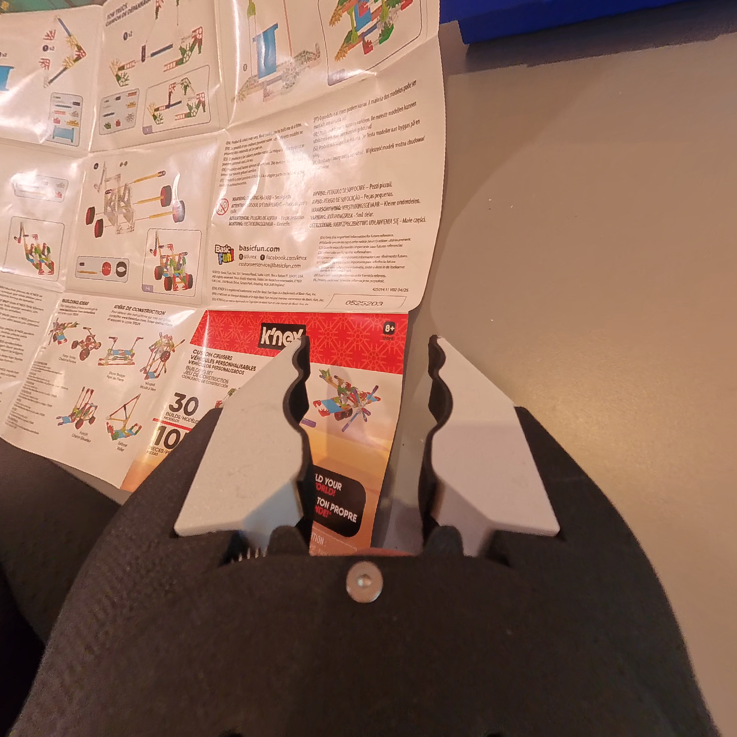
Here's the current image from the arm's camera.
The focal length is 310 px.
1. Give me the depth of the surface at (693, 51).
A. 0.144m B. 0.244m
A
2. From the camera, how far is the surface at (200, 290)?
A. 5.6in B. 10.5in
B
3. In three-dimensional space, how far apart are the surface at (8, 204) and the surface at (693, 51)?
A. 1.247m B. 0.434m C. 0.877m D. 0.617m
D
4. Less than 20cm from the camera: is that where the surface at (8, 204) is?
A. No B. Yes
A
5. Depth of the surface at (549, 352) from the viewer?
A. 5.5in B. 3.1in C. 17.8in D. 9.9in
A
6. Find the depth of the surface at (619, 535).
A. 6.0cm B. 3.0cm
A
